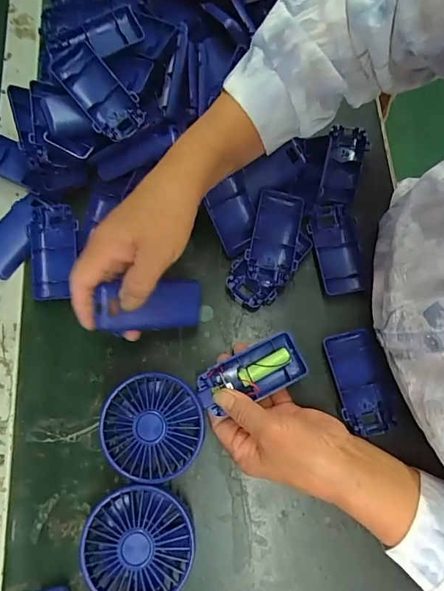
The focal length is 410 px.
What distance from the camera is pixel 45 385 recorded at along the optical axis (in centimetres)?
38.9

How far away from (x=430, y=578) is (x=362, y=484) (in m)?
0.08

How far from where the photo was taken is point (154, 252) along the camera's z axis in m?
0.30

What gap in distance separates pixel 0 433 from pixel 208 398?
0.19m

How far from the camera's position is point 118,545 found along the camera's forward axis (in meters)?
0.32

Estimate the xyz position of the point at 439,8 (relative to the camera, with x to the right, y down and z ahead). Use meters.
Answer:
(0.132, -0.174, 0.250)

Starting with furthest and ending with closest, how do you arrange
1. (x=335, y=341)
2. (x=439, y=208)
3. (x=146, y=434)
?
(x=335, y=341) > (x=146, y=434) > (x=439, y=208)

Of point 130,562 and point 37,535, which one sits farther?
point 37,535

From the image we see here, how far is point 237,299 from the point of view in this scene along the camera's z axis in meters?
0.42

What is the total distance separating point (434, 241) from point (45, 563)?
1.318ft

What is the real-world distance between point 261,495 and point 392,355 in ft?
0.56

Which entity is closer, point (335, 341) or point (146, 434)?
point (146, 434)

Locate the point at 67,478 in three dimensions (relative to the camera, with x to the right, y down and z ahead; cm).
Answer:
(-13.8, 16.4, 36.6)

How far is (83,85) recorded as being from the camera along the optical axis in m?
0.38

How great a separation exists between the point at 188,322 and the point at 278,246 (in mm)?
119

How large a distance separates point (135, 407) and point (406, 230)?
0.843 ft

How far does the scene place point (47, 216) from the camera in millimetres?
412

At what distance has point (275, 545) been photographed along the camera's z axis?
35.4 centimetres

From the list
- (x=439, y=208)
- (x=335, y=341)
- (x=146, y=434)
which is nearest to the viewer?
(x=439, y=208)

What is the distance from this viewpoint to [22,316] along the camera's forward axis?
398 mm

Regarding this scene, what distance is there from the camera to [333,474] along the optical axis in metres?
0.30

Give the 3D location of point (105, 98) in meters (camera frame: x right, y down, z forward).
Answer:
(-0.109, -0.185, 0.387)
